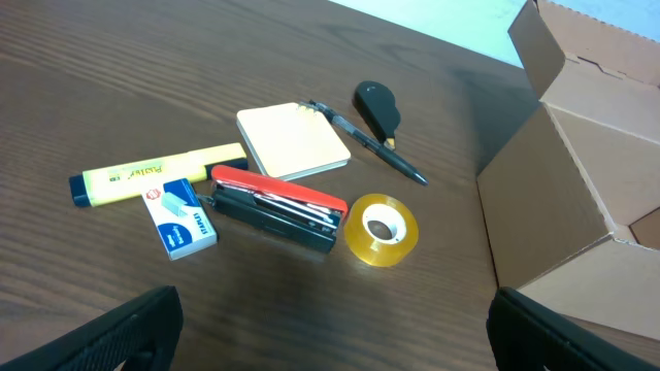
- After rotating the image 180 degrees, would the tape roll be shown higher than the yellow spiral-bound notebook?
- yes
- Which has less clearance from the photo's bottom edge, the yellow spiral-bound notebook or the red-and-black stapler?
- the red-and-black stapler
